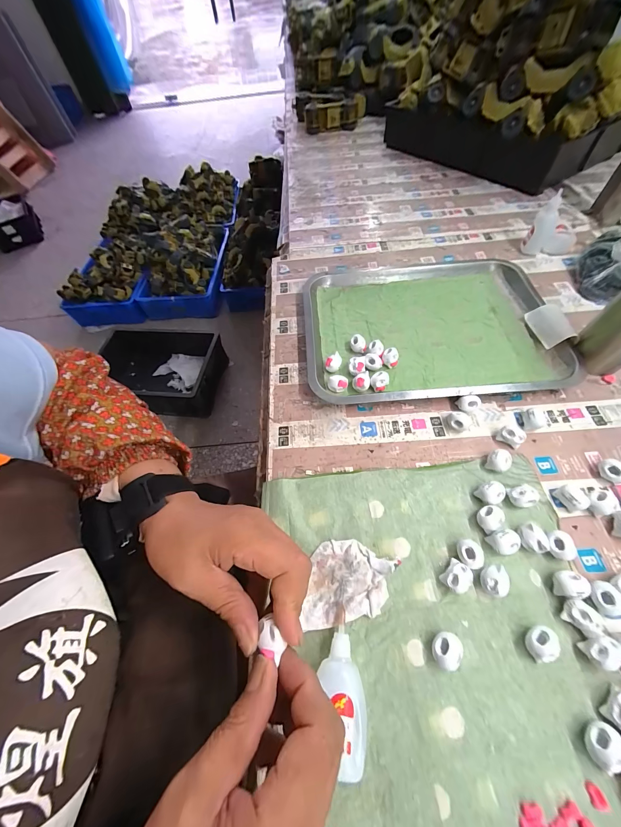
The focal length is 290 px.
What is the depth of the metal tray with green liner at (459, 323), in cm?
42.9
